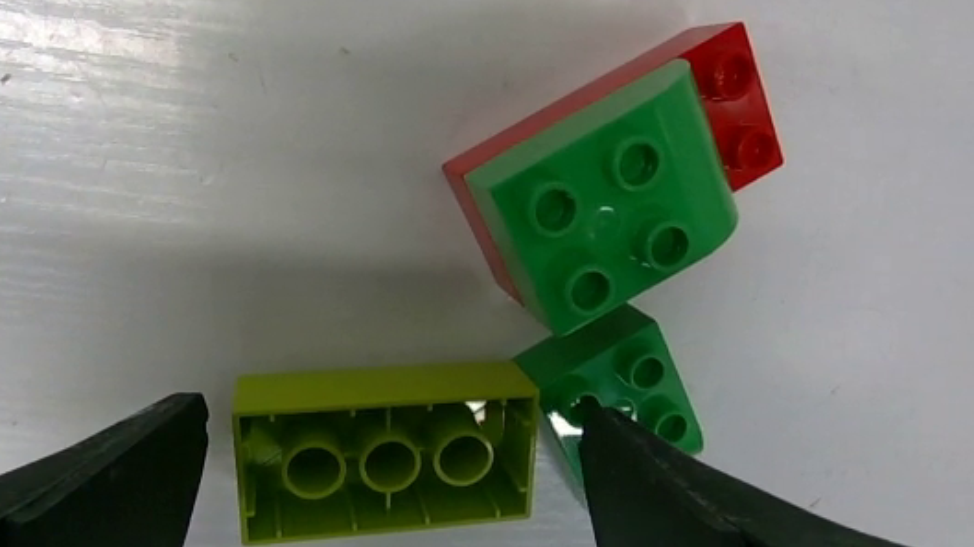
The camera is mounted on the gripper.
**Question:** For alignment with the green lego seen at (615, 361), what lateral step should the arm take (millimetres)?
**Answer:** Maybe 49 millimetres to the right.

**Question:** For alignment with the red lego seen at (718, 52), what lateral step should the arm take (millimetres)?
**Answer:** Maybe 64 millimetres to the right.

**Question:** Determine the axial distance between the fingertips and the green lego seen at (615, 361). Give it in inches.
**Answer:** About 0.6 inches along the axis.

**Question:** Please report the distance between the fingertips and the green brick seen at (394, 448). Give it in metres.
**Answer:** I estimate 0.011 metres.

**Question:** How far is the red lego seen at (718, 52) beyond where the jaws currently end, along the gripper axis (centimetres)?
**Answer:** About 5.0 centimetres along the axis.

